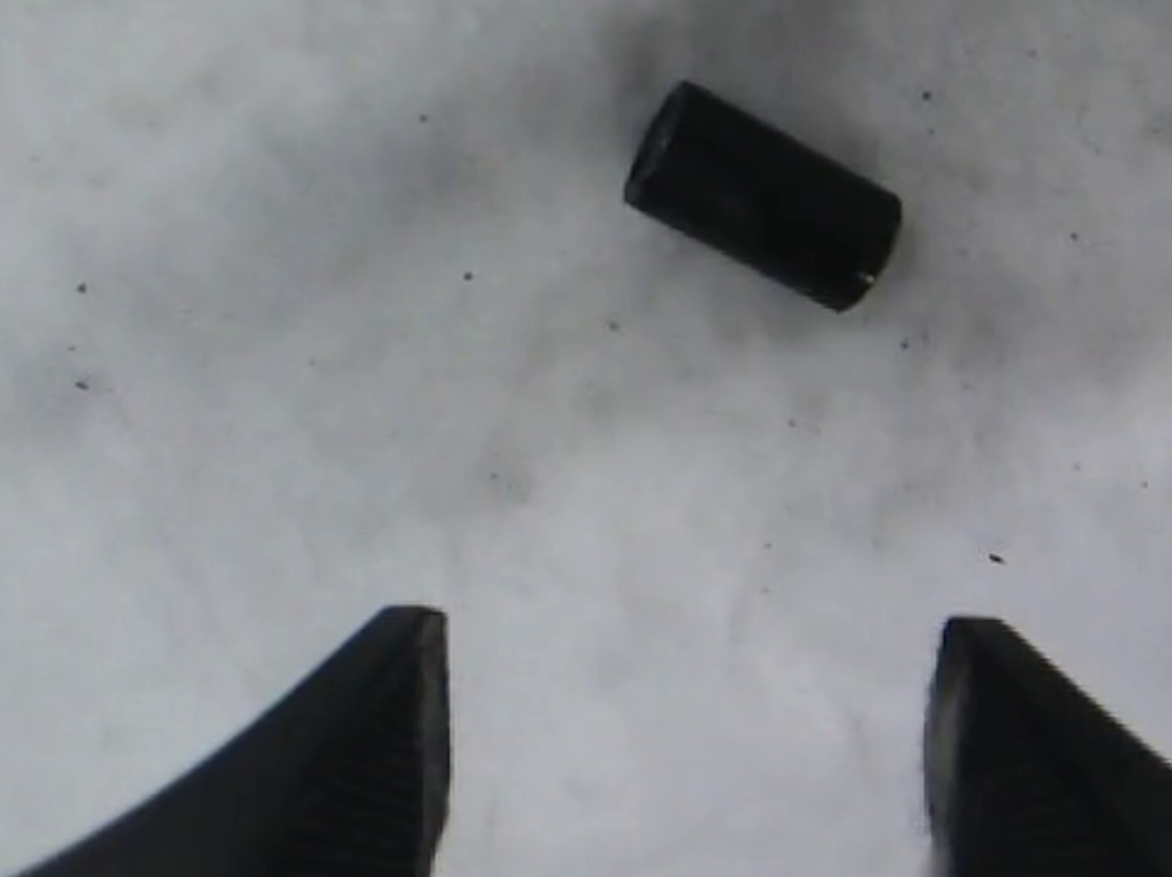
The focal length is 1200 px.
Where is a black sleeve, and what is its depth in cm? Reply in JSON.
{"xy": [759, 195], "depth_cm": 14.7}
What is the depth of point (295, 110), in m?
0.15
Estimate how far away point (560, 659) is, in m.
0.18
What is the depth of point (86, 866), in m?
0.07
